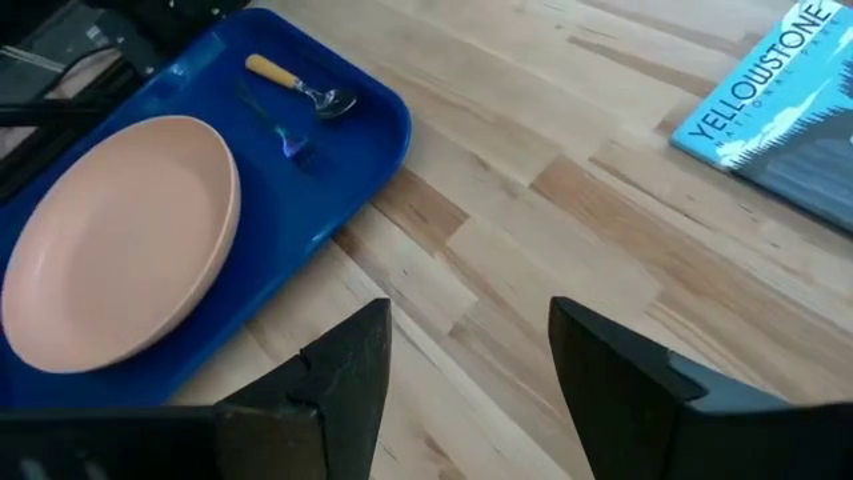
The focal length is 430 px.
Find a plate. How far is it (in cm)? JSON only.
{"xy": [120, 240], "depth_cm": 42.9}
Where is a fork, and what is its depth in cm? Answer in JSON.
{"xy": [283, 131], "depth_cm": 43.2}
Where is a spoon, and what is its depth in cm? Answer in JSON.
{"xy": [300, 83], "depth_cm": 44.8}
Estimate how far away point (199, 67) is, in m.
0.516
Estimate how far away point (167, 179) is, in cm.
44.5
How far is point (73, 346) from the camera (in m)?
0.367
